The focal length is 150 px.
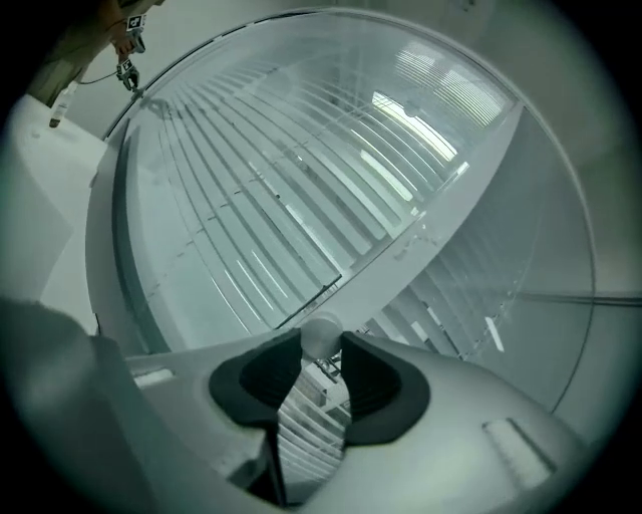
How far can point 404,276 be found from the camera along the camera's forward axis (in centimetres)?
11.2

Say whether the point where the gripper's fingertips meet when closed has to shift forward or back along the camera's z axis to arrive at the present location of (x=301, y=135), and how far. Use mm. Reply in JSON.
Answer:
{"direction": "forward", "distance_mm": 53}

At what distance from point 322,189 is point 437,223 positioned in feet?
0.378

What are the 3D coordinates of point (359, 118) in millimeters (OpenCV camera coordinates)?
(51, -183, 160)

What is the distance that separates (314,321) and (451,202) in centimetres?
16.5

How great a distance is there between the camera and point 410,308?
0.129 meters

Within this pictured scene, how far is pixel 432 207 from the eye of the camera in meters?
0.117

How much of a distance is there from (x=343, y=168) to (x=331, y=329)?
156 millimetres

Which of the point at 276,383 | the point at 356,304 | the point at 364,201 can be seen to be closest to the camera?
the point at 276,383

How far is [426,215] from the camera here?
0.381ft

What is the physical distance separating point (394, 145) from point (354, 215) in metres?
0.112

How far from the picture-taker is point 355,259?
0.135 meters

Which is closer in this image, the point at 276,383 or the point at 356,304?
the point at 276,383

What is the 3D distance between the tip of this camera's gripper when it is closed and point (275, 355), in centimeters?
3.9

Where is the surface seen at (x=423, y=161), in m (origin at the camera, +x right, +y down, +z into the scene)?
(0.123, -0.113, 0.144)

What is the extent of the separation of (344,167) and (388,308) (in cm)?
15.1

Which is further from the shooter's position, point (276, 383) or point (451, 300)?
point (451, 300)

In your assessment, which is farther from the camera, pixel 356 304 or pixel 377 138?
pixel 377 138

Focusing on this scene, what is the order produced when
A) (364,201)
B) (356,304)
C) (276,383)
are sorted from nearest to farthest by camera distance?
(276,383)
(356,304)
(364,201)

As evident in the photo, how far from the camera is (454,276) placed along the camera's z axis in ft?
0.416

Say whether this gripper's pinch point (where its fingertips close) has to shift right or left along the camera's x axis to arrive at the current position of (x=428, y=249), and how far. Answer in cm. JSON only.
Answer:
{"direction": "right", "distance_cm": 9.7}

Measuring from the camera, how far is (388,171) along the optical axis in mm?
146

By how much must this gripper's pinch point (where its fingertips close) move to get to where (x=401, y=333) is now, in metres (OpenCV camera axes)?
(0.084, 0.023, 0.019)

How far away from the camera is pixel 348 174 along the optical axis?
0.148m

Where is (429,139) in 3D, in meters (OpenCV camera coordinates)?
(0.148, -0.159, 0.150)

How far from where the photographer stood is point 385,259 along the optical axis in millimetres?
112

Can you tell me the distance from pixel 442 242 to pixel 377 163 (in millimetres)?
108
